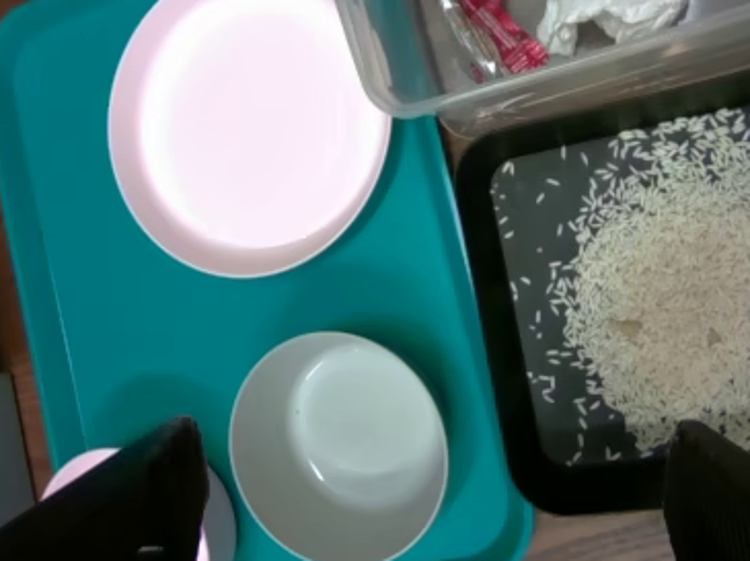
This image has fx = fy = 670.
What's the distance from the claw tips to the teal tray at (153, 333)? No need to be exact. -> 38 cm
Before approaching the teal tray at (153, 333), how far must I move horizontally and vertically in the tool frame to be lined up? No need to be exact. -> 18 cm left and 18 cm down
